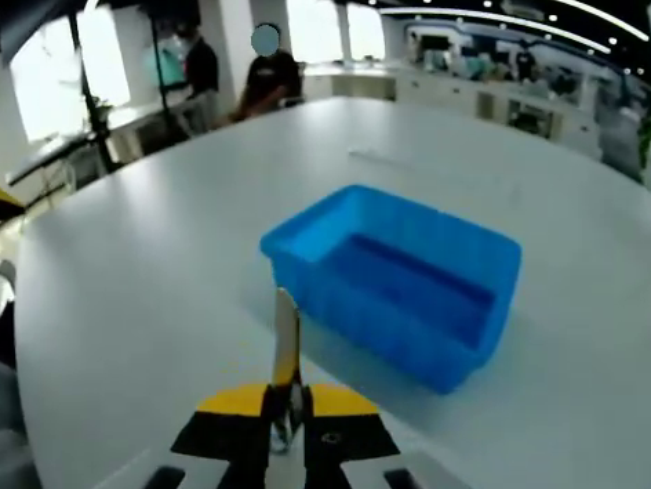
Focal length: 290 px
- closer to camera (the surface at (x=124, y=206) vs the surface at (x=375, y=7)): surface at (x=124, y=206)
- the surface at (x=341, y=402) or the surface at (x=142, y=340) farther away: surface at (x=142, y=340)
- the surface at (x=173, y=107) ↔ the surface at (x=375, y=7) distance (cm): 499.8
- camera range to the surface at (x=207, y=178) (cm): 44.5
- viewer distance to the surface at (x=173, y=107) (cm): 162.7
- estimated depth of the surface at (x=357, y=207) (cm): 27.8
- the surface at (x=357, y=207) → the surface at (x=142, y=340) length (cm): 22.7
